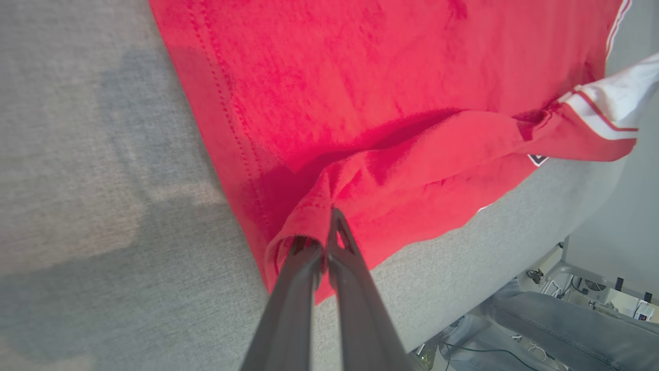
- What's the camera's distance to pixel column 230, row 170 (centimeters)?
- Approximately 11 cm.
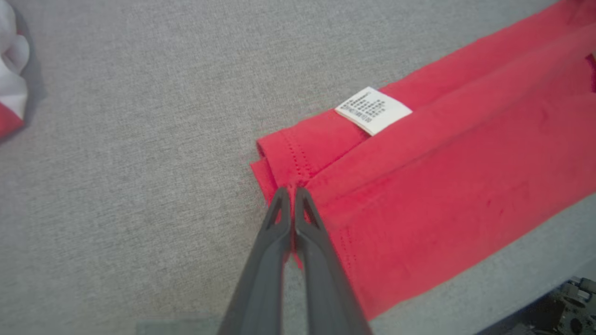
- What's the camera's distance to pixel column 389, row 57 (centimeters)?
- Approximately 16 cm.
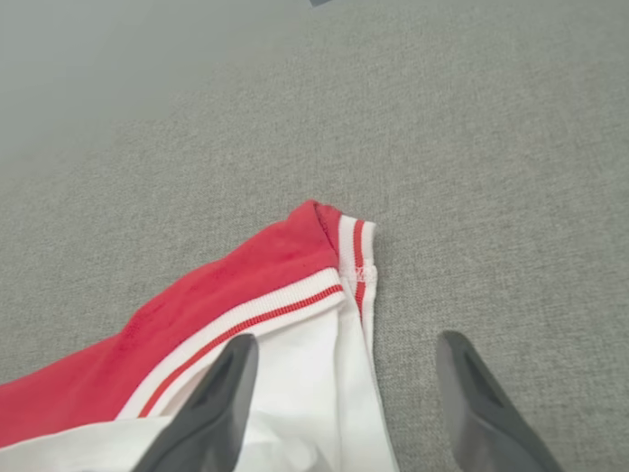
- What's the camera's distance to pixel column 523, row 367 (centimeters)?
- Approximately 13 cm.
